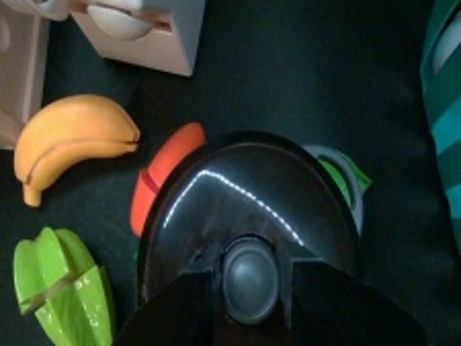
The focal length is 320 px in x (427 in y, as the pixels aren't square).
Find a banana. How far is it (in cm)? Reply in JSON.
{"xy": [66, 132], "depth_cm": 22.6}
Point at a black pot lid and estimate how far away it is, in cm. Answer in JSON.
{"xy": [244, 185], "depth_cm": 15.3}
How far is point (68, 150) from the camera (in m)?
0.229
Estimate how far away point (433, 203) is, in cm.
23.4
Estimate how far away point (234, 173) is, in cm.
15.4
